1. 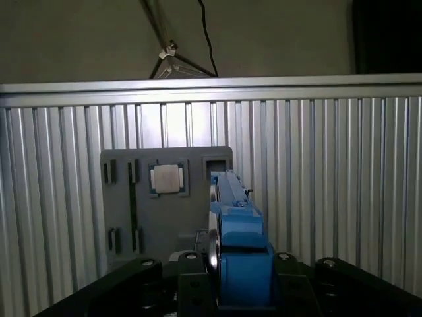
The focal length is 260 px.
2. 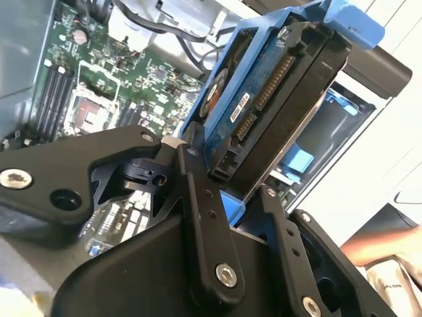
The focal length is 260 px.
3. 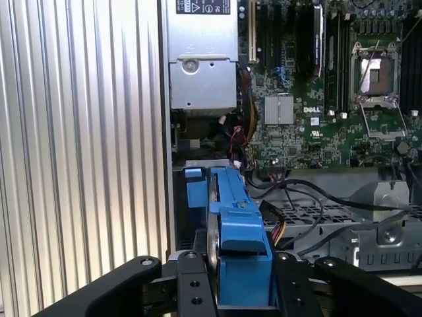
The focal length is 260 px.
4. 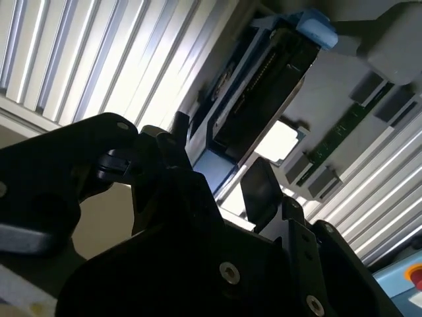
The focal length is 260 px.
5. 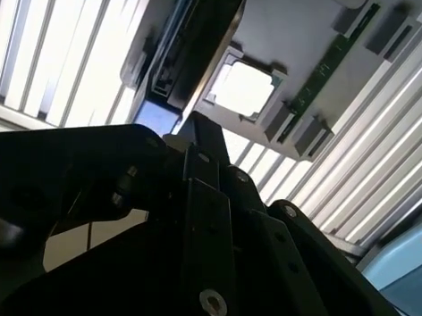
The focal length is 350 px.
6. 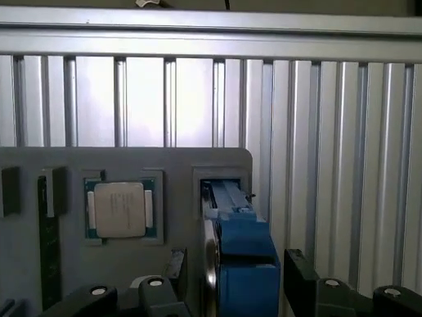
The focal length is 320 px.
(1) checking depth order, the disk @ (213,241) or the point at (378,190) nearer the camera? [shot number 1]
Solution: The disk @ (213,241).
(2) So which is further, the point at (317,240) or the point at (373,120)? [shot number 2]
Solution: The point at (373,120).
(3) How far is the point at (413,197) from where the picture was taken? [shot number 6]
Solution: ~277 millimeters.
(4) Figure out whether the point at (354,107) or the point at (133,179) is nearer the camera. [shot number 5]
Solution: The point at (133,179).
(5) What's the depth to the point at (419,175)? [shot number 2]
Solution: ~633 millimeters.
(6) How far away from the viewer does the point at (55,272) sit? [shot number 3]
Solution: ~418 millimeters.
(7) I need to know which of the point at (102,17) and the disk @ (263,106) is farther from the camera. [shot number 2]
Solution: The point at (102,17).
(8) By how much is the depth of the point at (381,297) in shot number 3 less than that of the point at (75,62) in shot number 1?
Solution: 1059 millimeters.
